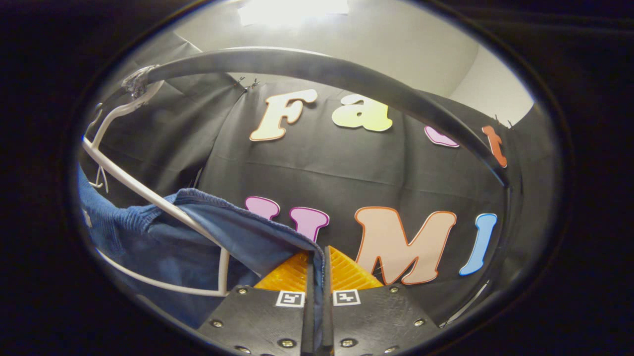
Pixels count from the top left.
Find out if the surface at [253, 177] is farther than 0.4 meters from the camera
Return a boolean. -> True
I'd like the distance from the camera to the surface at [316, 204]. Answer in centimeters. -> Around 45.2 centimeters
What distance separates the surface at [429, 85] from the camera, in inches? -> Around 21.7 inches
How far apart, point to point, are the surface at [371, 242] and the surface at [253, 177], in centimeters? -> Around 45.0 centimeters
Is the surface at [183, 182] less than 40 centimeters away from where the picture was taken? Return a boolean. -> False
